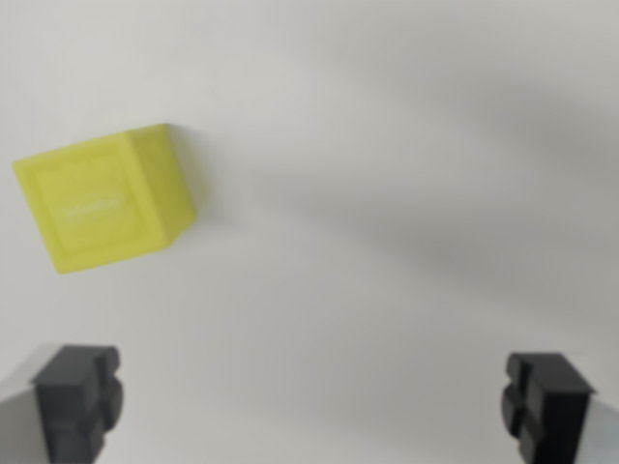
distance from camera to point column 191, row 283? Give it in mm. 286 millimetres
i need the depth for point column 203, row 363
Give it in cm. 30.0 centimetres
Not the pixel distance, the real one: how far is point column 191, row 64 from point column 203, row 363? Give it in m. 0.173 metres
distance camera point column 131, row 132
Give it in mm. 217 millimetres
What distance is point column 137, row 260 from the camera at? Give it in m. 0.282 metres
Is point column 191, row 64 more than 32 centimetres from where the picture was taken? no
